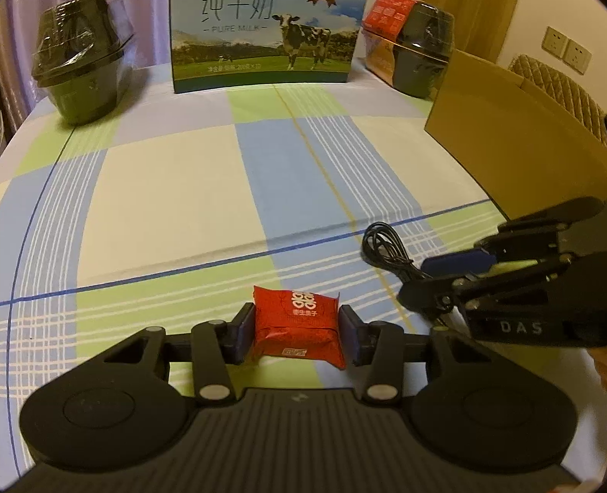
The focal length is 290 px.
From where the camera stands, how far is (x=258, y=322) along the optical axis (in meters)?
0.142

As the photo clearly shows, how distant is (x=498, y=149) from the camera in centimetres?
25.2

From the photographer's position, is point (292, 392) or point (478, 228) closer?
point (292, 392)

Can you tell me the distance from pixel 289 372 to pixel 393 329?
0.078 meters

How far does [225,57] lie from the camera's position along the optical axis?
0.316 meters

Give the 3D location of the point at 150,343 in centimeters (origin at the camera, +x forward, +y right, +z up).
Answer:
(8.0, -5.0, -3.2)

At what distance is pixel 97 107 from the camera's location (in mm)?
266

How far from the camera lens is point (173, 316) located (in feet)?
0.529

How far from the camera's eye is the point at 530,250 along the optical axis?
14.1 centimetres

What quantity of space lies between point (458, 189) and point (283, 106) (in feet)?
0.768

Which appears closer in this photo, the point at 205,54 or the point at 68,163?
the point at 68,163

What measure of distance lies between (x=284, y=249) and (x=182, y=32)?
0.309 meters

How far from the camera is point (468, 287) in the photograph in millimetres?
129

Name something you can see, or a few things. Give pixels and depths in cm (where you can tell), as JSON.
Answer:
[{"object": "red snack packet", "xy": [299, 327], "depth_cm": 14.0}, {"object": "brown cardboard box", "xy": [507, 136], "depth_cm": 23.4}, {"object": "milk carton box", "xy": [262, 40], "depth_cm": 31.3}, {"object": "cable", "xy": [385, 247]}]

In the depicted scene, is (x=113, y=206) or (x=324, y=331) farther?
(x=113, y=206)

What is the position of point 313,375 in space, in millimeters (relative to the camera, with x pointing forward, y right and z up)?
(151, 6, -73)

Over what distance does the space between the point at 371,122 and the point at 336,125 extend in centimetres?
5.5

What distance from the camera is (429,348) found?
8.9cm
